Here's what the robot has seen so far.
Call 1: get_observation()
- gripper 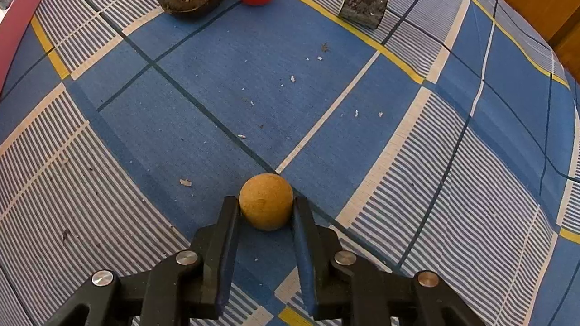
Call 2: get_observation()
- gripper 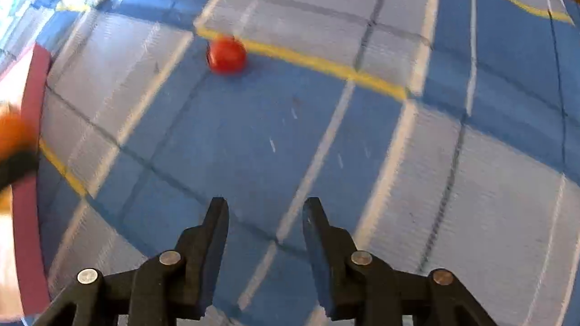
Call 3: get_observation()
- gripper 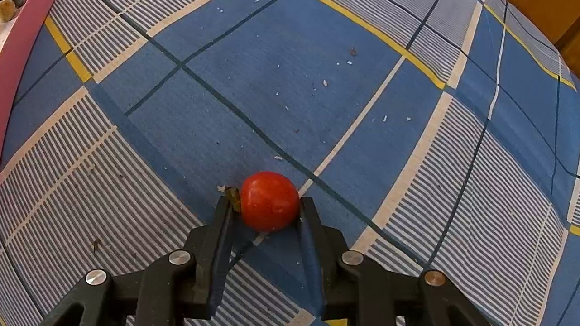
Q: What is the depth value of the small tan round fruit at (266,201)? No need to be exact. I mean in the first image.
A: About 4 inches
